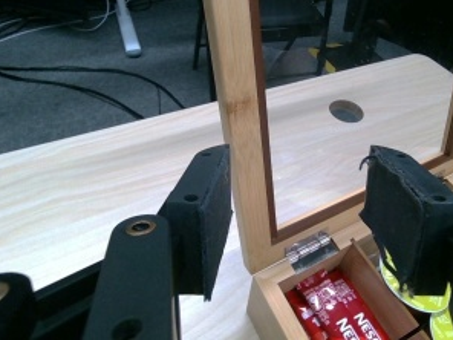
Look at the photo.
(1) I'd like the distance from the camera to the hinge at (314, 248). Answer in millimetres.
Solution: The depth of the hinge at (314, 248) is 241 mm.
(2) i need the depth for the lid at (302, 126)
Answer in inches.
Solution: Along the camera's viewing axis, the lid at (302, 126) is 8 in out.
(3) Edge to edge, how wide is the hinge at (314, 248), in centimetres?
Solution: The span of the hinge at (314, 248) from edge to edge is 2 cm.
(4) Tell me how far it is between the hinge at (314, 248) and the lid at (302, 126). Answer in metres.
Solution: The vector from the hinge at (314, 248) to the lid at (302, 126) has a length of 0.09 m.
